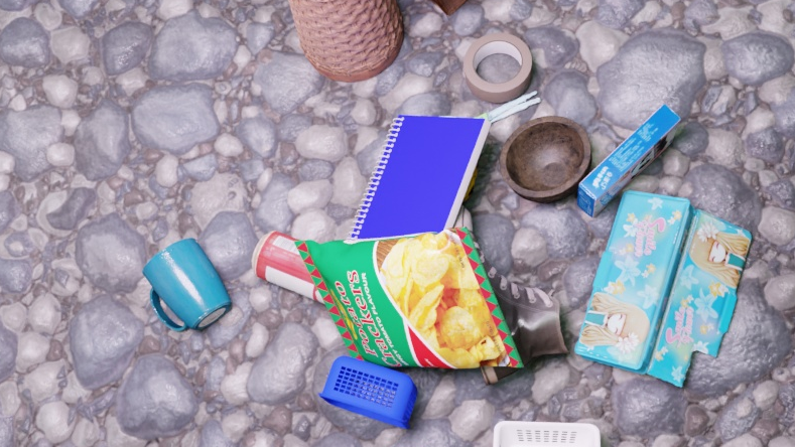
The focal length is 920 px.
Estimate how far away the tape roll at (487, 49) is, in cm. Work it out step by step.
Endpoints: (497, 32), (497, 103)
True size ~ 9.8 cm
Size in pixels = 103 - 32 = 71 px
Depth = focal length * true size / size in pixels = 920 * 9.8 / 71 = 127.0 cm
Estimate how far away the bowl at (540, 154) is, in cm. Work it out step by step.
Endpoints: (500, 159), (591, 159)
True size ~ 12.0 cm
Size in pixels = 591 - 500 = 91 px
Depth = focal length * true size / size in pixels = 920 * 12.0 / 91 = 121.3 cm
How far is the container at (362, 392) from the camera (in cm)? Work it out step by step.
Endpoints: (326, 377), (414, 406)
True size ~ 11.6 cm
Size in pixels = sqrt((414 - 326)**2 + (406 - 377)**2) = 93 px
Depth = focal length * true size / size in pixels = 920 * 11.6 / 93 = 114.8 cm
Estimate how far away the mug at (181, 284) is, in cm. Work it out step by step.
Endpoints: (161, 249), (208, 327)
True size ~ 12.1 cm
Size in pixels = sqrt((208 - 161)**2 + (327 - 249)**2) = 91 px
Depth = focal length * true size / size in pixels = 920 * 12.1 / 91 = 122.3 cm
